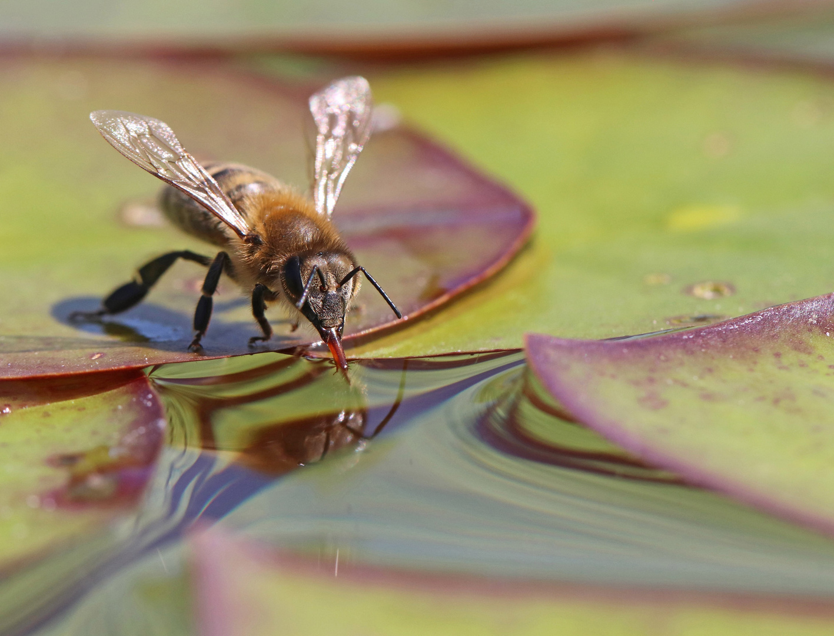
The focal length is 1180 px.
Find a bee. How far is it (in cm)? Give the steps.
Pixel: (256, 219)
Edges: (93, 123), (401, 314)
Size in the image = √((401 - 93)² + (314 - 123)²) = 362 px
Real size ≈ 1.7 cm
Distance from the camera = focal length · real size / size in the image = 1180 · 1.7 / 362 = 5.5 cm
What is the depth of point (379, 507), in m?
0.04
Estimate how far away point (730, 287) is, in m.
0.05
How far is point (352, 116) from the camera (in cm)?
6.5
